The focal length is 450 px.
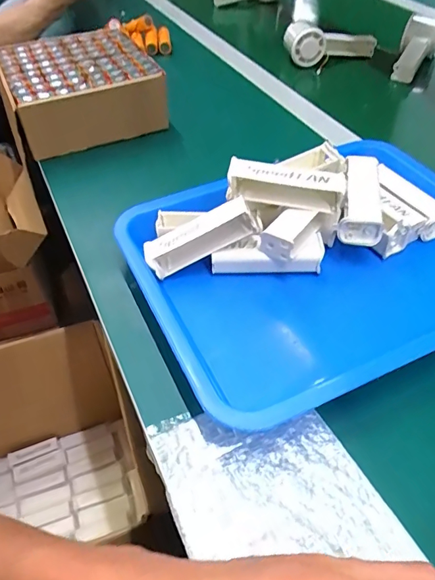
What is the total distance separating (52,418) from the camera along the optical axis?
0.958 meters

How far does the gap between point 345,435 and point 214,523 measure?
4.54 inches

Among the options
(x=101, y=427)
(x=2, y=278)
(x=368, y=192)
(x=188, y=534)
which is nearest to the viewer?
(x=188, y=534)

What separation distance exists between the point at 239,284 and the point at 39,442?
77.3 centimetres

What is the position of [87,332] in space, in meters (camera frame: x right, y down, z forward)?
(-0.234, 0.076, 0.812)

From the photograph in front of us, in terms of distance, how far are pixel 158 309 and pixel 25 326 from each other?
0.567 metres

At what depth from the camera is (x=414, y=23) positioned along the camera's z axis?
0.791 metres

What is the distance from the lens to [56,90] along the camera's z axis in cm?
55.3

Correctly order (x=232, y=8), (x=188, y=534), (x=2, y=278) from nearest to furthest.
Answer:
(x=188, y=534), (x=2, y=278), (x=232, y=8)

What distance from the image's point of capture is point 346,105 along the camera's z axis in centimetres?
90.2

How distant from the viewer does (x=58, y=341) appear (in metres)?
0.812

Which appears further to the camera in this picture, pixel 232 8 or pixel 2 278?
pixel 232 8

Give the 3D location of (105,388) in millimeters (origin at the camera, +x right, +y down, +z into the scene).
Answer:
(-233, 206, 942)

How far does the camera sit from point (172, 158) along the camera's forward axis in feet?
2.271

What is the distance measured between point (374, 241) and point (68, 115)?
411 millimetres

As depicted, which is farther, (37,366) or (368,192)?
(37,366)

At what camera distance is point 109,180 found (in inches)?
26.48

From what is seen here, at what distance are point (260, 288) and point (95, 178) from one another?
354 millimetres

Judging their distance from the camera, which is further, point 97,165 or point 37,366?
point 37,366

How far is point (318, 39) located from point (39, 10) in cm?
51.0

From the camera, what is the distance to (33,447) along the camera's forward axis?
38.60 inches

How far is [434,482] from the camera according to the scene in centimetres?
31.2

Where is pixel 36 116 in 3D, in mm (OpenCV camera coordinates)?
(-221, -212, 551)
